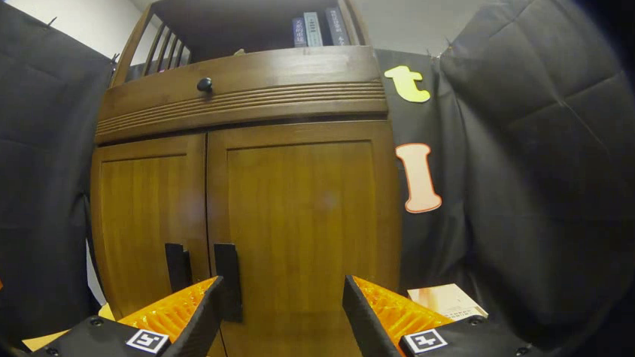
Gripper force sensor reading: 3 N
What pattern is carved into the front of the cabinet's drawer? The drawer front has horizontal parallel grooves running along it.
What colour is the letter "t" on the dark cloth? The letter "t" is yellow.
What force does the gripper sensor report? 3 N
Could you tell me how far apart point (113, 264) and the brown wooden shoe cabinet near (246, 98) really are in centimeters? 43.7
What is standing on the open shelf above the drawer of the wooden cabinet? A few books are standing on the shelf.
